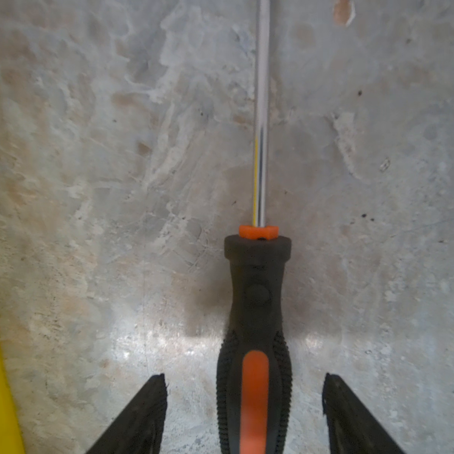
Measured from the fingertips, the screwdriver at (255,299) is 0.03 m away.
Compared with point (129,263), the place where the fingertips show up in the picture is lower.
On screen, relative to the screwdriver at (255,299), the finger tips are lower.
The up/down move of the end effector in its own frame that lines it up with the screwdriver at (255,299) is 0.03 m up.
